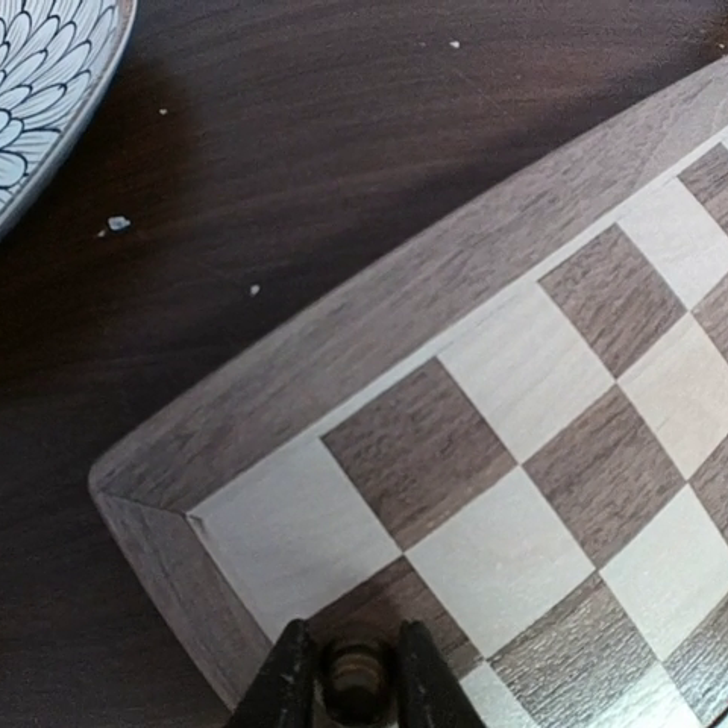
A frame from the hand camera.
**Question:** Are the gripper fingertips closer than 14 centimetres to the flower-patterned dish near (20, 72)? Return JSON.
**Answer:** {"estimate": false}

